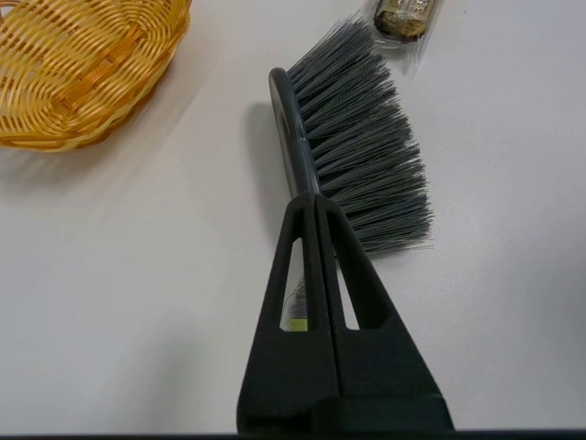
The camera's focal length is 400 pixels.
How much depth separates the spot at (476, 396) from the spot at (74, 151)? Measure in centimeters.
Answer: That's about 5.1 centimetres.
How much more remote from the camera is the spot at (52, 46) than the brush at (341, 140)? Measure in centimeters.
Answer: The spot at (52, 46) sits 6.8 centimetres further back.
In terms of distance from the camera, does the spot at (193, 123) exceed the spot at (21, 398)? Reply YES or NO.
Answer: YES.
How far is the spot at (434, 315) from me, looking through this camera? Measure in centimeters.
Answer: I'd say 23.1 centimetres.
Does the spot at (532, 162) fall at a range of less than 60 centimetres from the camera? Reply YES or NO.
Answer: YES.
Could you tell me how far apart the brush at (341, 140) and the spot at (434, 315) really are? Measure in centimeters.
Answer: Roughly 11.6 centimetres in a straight line.
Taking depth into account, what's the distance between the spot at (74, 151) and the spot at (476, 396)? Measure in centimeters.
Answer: They're about 29.5 centimetres apart.
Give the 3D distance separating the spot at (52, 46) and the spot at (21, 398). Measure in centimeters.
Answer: Around 22.8 centimetres.
